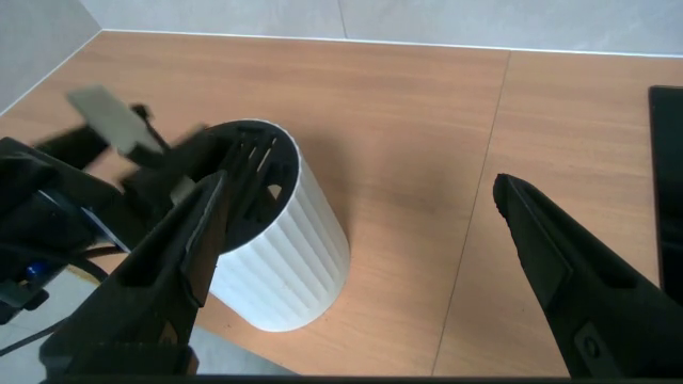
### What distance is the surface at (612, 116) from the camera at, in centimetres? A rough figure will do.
49

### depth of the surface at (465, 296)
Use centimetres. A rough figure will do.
39

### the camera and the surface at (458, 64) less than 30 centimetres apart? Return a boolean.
False

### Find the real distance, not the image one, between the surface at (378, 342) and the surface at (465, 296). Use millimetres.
110

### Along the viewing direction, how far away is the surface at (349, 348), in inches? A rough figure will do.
15

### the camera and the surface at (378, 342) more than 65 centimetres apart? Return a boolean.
False

